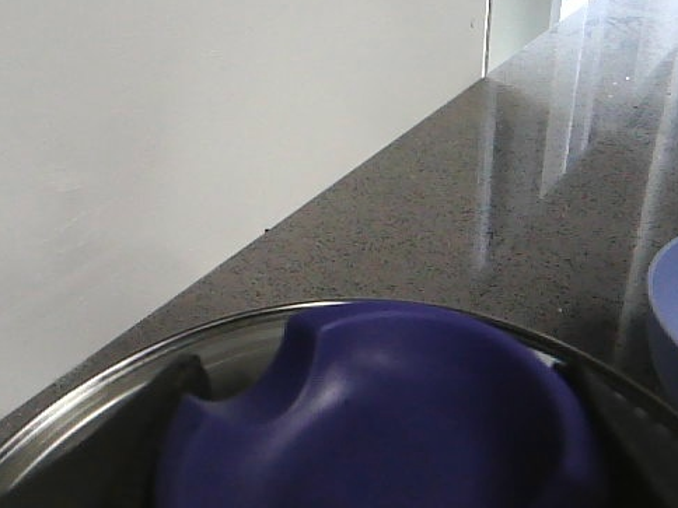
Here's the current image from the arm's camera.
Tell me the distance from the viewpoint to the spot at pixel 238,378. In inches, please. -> 6.8 inches
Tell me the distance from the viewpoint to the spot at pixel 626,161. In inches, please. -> 22.2 inches
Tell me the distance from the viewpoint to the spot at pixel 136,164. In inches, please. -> 15.0 inches
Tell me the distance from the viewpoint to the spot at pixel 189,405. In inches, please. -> 3.9 inches
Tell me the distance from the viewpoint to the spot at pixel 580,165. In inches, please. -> 22.1 inches
